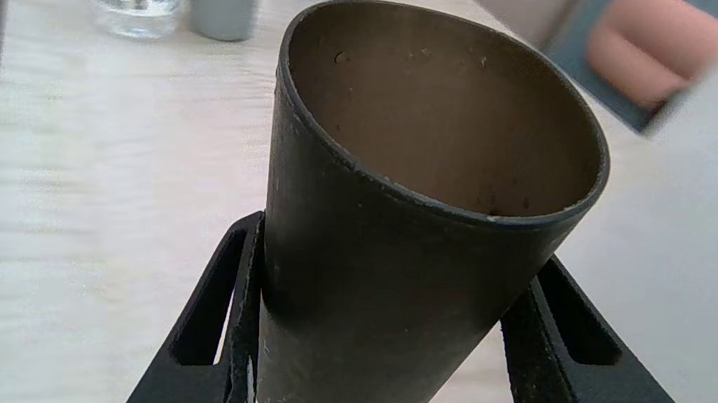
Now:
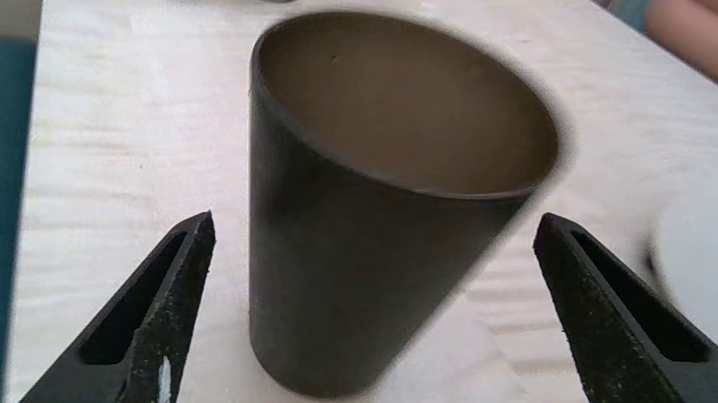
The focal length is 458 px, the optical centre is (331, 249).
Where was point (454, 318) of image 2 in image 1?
hidden
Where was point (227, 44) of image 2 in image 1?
[177, 84]
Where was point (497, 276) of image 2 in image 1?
hidden
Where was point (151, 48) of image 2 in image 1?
[105, 88]
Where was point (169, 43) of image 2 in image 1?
[122, 83]
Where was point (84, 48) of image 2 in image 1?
[40, 88]
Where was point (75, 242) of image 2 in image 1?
[25, 276]
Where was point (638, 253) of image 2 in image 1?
hidden
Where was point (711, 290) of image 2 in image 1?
hidden
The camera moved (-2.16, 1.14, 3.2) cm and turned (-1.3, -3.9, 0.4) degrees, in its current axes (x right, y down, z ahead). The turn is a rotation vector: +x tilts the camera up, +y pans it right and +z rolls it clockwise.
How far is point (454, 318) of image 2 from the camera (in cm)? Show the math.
In image 1: hidden, so can't triangulate
Depth ≈ 20.3 cm
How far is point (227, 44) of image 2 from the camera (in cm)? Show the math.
In image 1: (177, 84)
Lens distortion: small
With the camera's turn undone = (177, 84) rotated by (1.3, 3.9, -0.4) degrees = (209, 77)
Disparity in y = 77 - 44 = 33 px
Pixels from centre = 77 - 249 = -172 px
Depth = (focal length * move down - pixels from centre * move ahead) / disparity = (458 * 1.14 - (-172) * 3.2) / 33 = (522.12 - (-550.4)) / 33 = 1072.52 / 33 = 32.5 cm
